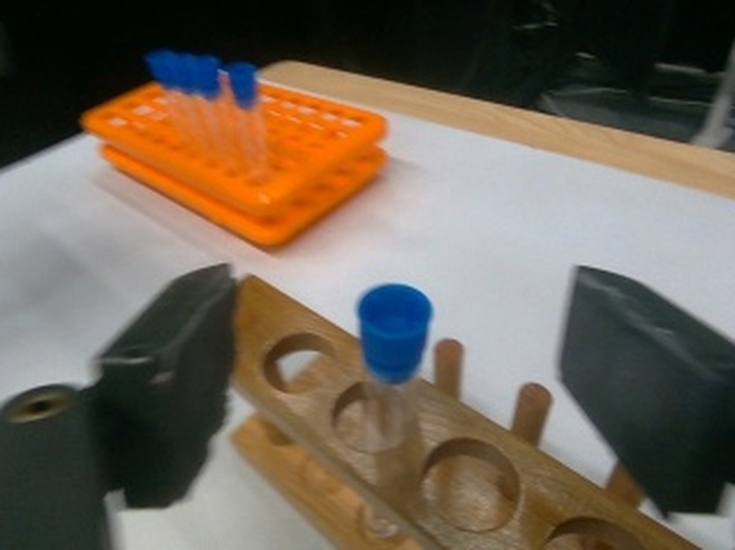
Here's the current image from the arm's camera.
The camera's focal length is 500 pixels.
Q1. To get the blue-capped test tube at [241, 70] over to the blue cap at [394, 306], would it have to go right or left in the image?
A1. right

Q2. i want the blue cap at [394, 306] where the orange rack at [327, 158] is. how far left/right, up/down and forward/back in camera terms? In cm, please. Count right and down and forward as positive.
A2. [-2, -8, +21]

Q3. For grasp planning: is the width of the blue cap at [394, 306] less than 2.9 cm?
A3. Yes.

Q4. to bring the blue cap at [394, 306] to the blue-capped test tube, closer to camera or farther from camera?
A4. farther

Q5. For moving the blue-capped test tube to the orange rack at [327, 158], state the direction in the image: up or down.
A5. down

